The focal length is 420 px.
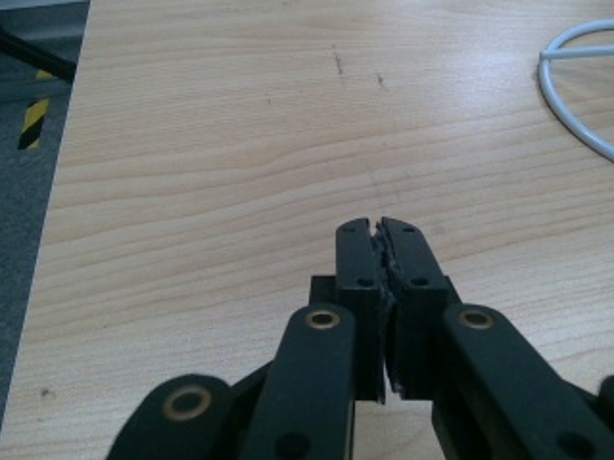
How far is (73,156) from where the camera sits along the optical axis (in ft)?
0.693

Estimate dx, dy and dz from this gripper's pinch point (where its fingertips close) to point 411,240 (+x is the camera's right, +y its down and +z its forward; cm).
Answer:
(0.8, -0.5, -1.7)

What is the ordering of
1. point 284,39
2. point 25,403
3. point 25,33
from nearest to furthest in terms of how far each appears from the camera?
point 25,403 < point 284,39 < point 25,33

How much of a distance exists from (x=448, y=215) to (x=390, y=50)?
12.2 cm

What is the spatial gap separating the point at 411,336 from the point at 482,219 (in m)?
0.117

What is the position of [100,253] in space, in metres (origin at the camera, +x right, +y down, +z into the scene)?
(-0.086, 0.010, 0.179)

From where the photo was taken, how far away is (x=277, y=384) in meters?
0.059

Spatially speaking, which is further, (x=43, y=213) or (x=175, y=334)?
(x=43, y=213)

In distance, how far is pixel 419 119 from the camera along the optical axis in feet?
0.700

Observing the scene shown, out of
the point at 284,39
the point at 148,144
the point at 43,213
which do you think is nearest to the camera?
the point at 148,144

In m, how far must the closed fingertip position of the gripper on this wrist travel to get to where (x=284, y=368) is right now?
0.056

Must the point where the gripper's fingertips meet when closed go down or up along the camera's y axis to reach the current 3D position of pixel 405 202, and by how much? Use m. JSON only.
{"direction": "up", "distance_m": 0.020}

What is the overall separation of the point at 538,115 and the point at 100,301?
224mm

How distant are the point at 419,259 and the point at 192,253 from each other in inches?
4.49

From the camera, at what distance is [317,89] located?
23.1 centimetres

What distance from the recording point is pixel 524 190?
0.185 m

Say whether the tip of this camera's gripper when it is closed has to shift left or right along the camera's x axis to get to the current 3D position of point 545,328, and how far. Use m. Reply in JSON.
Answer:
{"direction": "right", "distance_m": 0.073}

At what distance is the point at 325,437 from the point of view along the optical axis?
0.161 feet

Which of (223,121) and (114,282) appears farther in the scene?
(223,121)

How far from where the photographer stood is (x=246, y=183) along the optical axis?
0.643 ft

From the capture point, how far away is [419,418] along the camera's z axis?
0.136 meters

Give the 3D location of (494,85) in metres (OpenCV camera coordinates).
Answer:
(0.105, -0.081, 0.226)

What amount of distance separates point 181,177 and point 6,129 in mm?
1378

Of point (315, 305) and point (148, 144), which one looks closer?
point (315, 305)

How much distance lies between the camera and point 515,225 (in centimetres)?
17.5

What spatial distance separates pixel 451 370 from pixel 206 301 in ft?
0.378

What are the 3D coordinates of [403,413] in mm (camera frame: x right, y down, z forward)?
(33, 61, 137)
